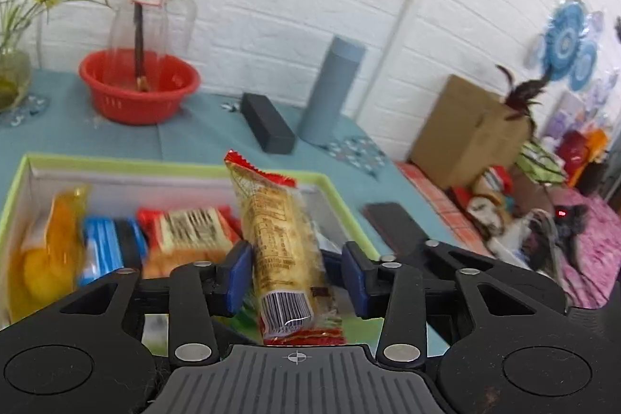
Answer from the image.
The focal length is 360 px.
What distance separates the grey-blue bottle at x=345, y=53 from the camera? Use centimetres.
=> The grey-blue bottle at x=345, y=53 sits about 53.1 centimetres away.
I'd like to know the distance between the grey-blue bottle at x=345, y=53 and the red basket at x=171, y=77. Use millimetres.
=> Roughly 286 millimetres in a straight line.
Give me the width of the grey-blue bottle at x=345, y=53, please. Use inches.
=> It's about 2.2 inches across.
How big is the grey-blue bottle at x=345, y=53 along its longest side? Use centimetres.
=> My estimate is 18.6 centimetres.
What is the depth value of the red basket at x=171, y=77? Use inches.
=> It's roughly 21.6 inches from the lens.
